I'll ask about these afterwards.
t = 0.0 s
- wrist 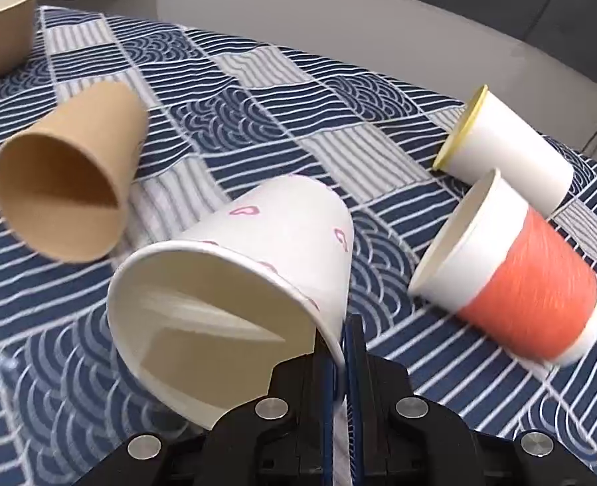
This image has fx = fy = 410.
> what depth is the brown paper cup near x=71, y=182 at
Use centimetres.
20.0
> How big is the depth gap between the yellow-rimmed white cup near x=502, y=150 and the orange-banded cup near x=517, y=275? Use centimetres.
8.4
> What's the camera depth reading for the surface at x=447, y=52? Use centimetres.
80.3
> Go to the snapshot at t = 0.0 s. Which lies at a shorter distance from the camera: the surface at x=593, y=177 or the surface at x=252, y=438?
surface at x=252, y=438
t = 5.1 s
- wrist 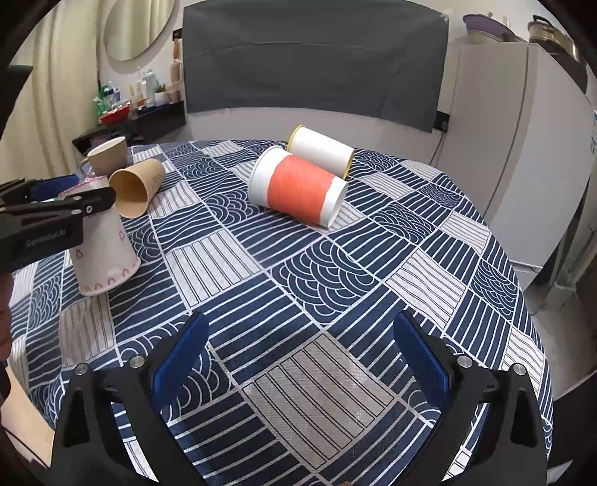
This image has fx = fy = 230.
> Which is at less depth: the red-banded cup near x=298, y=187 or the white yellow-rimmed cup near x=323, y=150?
red-banded cup
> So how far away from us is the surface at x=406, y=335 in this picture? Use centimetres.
9.4
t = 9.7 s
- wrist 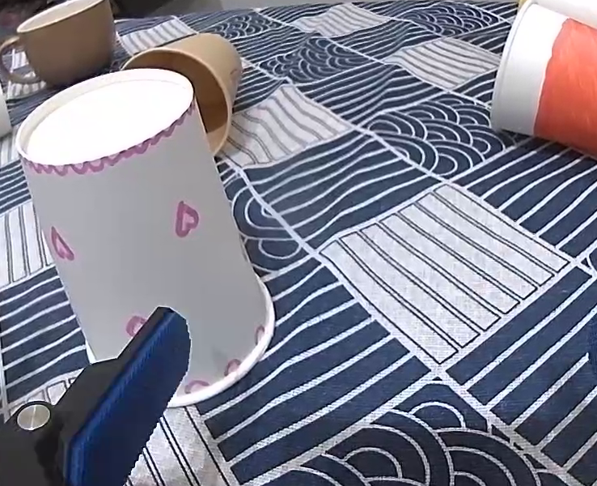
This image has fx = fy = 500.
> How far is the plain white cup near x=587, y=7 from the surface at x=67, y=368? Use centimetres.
35.9
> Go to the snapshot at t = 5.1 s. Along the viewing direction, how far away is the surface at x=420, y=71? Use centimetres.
62.7
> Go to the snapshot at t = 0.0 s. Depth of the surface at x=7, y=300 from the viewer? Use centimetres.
15.6
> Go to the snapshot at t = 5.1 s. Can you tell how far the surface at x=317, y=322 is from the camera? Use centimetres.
16.7
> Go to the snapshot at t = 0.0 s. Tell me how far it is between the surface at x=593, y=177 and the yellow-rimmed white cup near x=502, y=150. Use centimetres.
21.3
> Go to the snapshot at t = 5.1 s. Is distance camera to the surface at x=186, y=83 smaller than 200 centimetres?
yes
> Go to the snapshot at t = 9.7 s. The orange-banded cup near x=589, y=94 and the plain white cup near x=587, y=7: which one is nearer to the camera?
orange-banded cup
